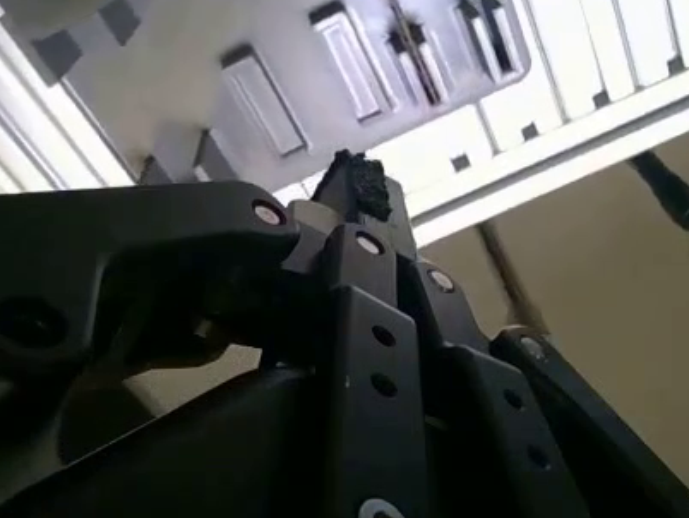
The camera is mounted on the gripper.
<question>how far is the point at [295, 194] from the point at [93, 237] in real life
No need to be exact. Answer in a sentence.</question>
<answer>The point at [93, 237] and the point at [295, 194] sit about 29 cm from each other.</answer>
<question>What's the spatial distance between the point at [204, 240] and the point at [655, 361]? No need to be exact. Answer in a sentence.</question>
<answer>The distance separating the point at [204, 240] and the point at [655, 361] is roughly 168 cm.</answer>
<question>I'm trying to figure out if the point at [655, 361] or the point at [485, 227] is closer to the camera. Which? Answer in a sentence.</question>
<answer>For the point at [655, 361] versus the point at [485, 227], closer to the camera is the point at [485, 227].</answer>
